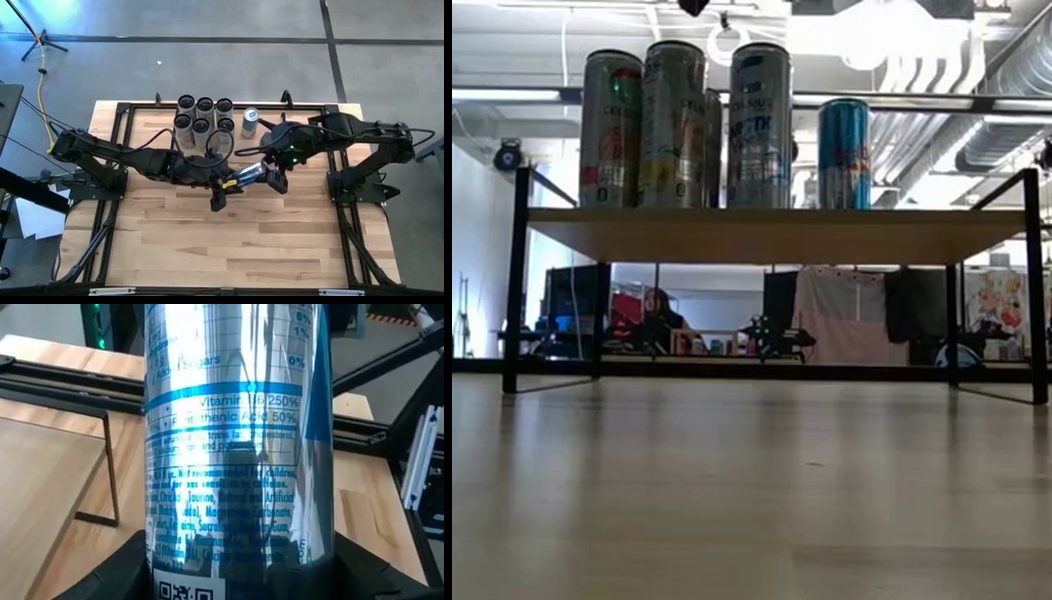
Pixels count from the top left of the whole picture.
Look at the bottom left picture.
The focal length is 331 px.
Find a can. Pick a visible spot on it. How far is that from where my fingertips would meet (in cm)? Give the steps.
Where the fingertips would meet: at (222, 548), depth ≈ 11.0 cm
Can: at (235, 488), depth ≈ 7.2 cm
Forward = object depth - fingertip depth = 7.2 - 11.0 = -3.8 cm
Right of the fingertips ≈ 0.0 cm
Down from the fingertips ≈ -2.0 cm
Straight-line distance = sqrt(forward^2 + right^2 + down^2) = sqrt((-3.8)^2 + 0.0^2 + (-2.0)^2) = 4.3 cm
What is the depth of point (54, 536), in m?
0.25
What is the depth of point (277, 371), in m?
0.07
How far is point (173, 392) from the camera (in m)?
0.08
